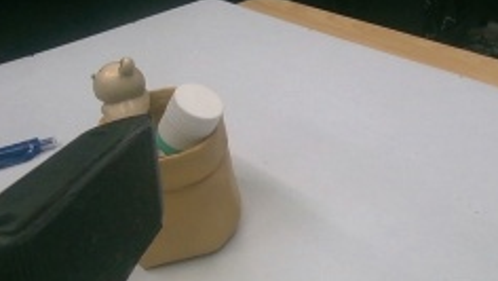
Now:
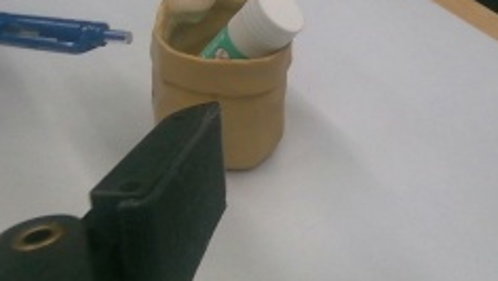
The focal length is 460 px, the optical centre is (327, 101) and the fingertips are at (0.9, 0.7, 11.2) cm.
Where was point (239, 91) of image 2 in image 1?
[180, 183]
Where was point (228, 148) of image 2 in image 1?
[188, 238]
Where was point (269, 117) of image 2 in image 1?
[218, 199]
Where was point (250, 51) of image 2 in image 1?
[180, 145]
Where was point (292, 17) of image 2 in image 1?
[210, 106]
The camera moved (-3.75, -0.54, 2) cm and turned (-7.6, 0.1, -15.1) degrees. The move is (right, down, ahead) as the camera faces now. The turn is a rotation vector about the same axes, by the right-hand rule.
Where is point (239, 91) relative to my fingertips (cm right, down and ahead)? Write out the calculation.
Match in image 1: (180, 183)
Lens distortion: small
With the camera's turn undone = (180, 183) rotated by (7.6, -0.1, 15.1) degrees = (172, 81)
Parallax in x = 172 − 239 = -67 px
Pixels from centre = 172 − 327 = -155 px
Depth = (focal length × move right − pixels from centre × move ahead) / parallax = (460 × (-3.75) − (-155) × 2) / (-67) = (-1725 − (-310)) / (-67) = -1415 / (-67) = 21.1 cm
Right of the camera = (x − centre x) × depth / focal length = (239 − 327) × 21.1 / 460 = -4.0 cm
Down from the camera = (y − centre y) × depth / focal length = (91 − 101) × 21.1 / 460 = -0.5 cm
From the fingertips = (right, down, depth) − fingertips = (-4.0, -0.5, 21.1) − (0.9, 0.7, 11.2) = (-4.9, -1.2, 9.9) cm
Between the fingers? no
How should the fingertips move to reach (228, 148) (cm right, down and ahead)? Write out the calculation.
Match in image 1: (188, 238)
Lens distortion: small
With the camera's turn undone = (188, 238) rotated by (7.6, -0.1, 15.1) degrees = (168, 135)
Parallax in x = 168 − 228 = -60 px
Pixels from centre = 168 − 327 = -159 px
Depth = (focal length × move right − pixels from centre × move ahead) / parallax = (460 × (-3.75) − (-159) × 2) / (-60) = (-1725 − (-318)) / (-60) = -1407 / (-60) = 23.4 cm
Right of the camera = (x − centre x) × depth / focal length = (228 − 327) × 23.4 / 460 = -5.0 cm
Down from the camera = (y − centre y) × depth / focal length = (148 − 101) × 23.4 / 460 = 2.4 cm
From the fingertips = (right, down, depth) − fingertips = (-5.0, 2.4, 23.4) − (0.9, 0.7, 11.2) = (-5.9, 1.7, 12.2) cm
Between the fingers? no
